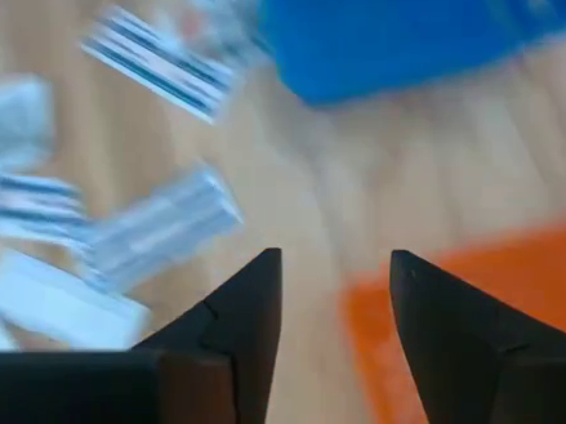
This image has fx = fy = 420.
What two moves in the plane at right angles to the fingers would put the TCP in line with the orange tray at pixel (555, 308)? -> 136 millimetres right; 91 millimetres down
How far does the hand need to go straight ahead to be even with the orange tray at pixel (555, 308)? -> 106 millimetres
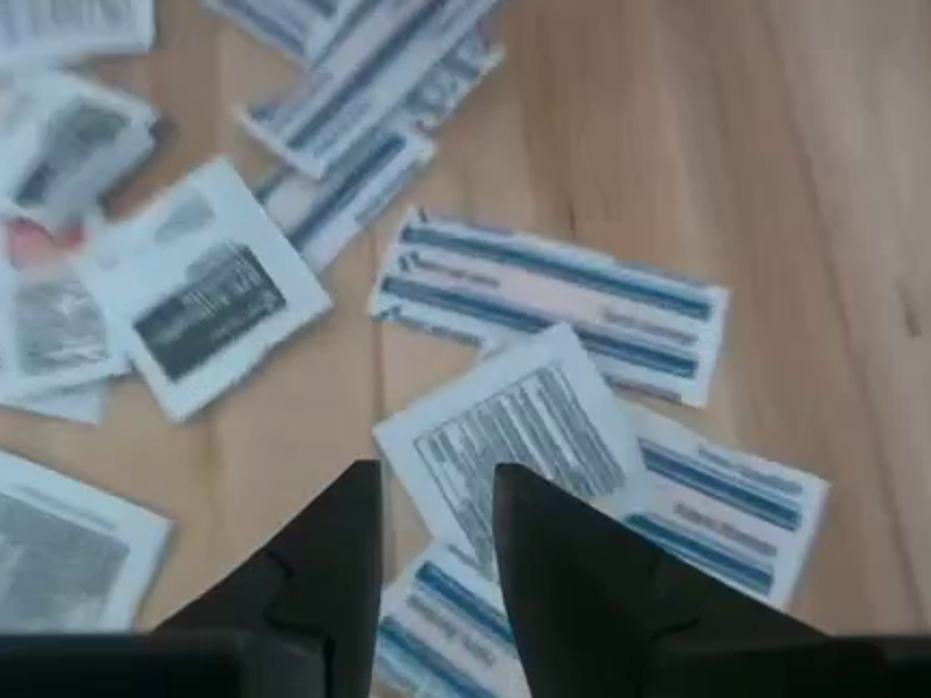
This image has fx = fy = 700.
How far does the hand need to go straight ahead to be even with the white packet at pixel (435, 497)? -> 60 millimetres
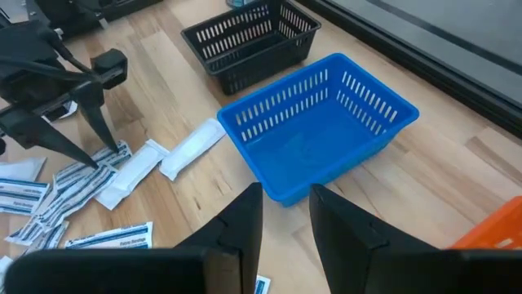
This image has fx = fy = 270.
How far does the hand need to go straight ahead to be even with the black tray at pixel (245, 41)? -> 340 millimetres
